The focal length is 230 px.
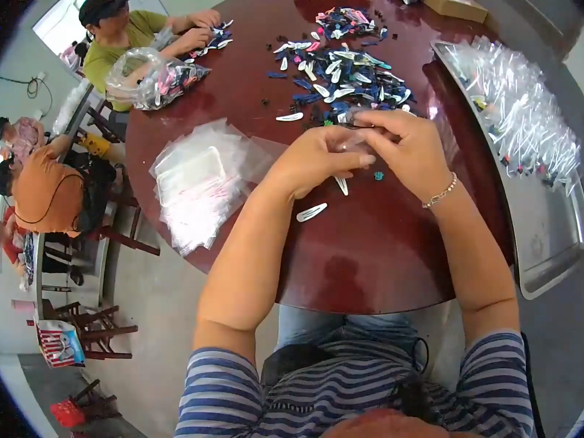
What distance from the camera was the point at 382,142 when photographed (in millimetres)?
221

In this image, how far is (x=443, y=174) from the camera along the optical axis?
7.63 inches

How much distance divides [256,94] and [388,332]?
58.9cm

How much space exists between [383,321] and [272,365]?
27.3 centimetres

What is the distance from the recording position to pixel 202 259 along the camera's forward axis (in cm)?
34.4

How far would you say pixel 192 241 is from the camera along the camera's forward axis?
350mm

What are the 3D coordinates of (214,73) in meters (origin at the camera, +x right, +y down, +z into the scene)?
(-0.211, -0.376, 0.473)

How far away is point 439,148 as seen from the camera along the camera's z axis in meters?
0.19

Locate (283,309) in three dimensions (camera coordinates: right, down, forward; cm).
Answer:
(-2.3, 22.9, 53.7)

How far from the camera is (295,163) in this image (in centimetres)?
24.4

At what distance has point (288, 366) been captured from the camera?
42.2 cm

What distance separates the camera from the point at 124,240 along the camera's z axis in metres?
1.41

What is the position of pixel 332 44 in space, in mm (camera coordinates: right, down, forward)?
(89, -422, 414)

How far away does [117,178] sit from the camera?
1344mm
